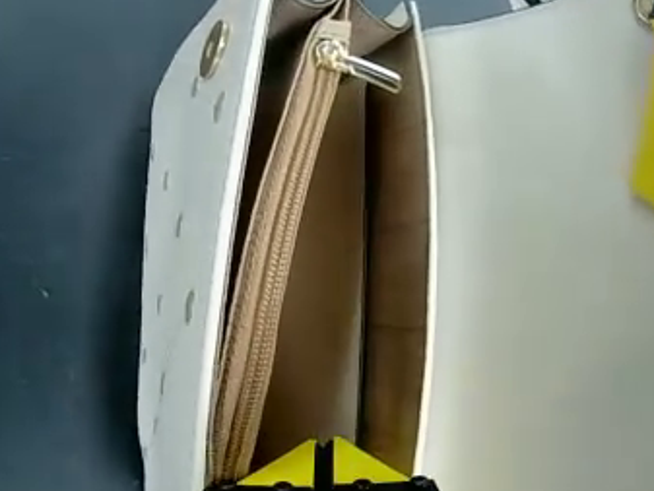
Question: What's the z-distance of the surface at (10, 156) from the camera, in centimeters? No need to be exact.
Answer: Around 14 cm.

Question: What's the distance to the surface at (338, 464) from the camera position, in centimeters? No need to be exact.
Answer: Around 8 cm.

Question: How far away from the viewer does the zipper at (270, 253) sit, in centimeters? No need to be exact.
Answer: Around 9 cm.

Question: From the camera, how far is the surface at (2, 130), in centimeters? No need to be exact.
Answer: Around 14 cm.

